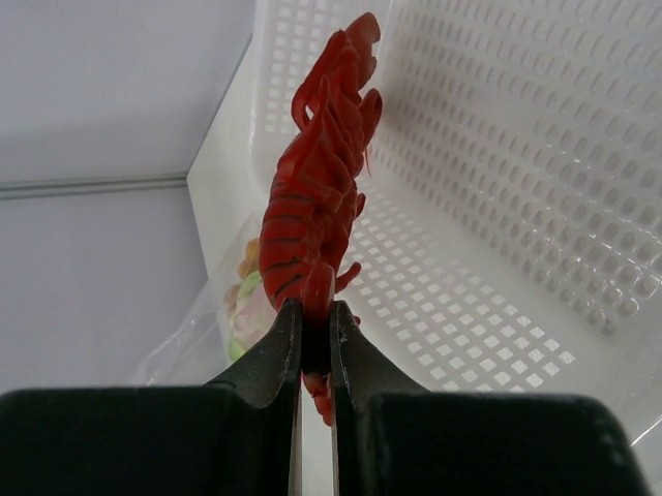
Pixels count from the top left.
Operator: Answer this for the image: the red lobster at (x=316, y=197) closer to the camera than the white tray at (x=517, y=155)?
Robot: Yes
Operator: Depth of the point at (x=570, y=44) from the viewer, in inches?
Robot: 8.7 in
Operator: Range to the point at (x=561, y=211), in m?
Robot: 0.238 m
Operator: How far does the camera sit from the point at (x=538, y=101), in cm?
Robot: 23.9 cm
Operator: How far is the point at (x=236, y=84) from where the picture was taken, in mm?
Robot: 646 mm
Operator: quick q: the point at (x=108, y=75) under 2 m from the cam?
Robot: Yes
